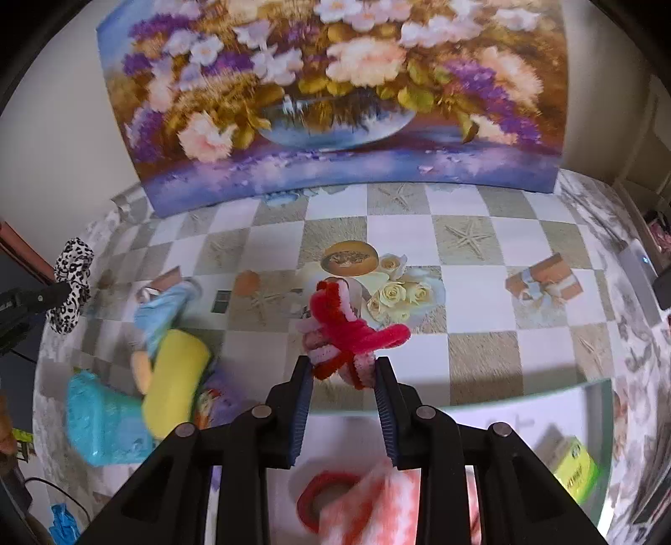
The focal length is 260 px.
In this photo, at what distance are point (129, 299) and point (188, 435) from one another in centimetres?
33.7

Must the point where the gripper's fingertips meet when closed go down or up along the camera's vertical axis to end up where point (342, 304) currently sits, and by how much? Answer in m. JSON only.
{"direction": "up", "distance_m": 0.032}

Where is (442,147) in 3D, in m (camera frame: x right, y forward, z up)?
(0.112, 0.231, 0.161)

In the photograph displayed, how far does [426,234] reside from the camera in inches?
9.26

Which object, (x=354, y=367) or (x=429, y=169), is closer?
(x=354, y=367)

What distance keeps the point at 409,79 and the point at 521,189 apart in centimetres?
18.8

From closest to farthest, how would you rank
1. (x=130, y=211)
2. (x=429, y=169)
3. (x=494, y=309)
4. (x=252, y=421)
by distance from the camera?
(x=252, y=421)
(x=494, y=309)
(x=429, y=169)
(x=130, y=211)

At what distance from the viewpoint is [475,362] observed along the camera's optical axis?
0.180 metres

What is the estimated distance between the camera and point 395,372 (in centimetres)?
18.9

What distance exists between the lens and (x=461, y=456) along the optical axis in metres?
0.055

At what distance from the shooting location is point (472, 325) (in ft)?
0.631

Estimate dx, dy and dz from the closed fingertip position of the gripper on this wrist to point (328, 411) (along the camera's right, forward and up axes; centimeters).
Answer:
(-1.0, 5.5, -5.2)

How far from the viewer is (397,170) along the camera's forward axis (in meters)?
0.261

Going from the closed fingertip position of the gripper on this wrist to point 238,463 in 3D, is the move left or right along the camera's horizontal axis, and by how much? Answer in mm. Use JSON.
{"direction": "left", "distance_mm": 28}

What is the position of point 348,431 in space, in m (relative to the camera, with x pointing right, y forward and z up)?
(0.006, 0.172, -0.101)

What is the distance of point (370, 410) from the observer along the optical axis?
0.586 feet

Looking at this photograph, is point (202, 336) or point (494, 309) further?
point (202, 336)

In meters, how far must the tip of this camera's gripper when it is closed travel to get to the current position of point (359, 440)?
0.081

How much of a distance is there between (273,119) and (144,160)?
21.5 cm

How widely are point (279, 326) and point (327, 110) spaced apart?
223mm

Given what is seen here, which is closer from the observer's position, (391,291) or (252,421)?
(252,421)

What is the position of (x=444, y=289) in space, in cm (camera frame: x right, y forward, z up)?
(9.0, 20.9, 0.5)

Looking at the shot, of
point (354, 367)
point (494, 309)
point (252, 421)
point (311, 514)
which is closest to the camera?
point (252, 421)

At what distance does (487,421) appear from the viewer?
15.6 cm

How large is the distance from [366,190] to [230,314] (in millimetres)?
198

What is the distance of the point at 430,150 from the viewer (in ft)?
0.774

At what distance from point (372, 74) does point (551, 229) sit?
254 millimetres
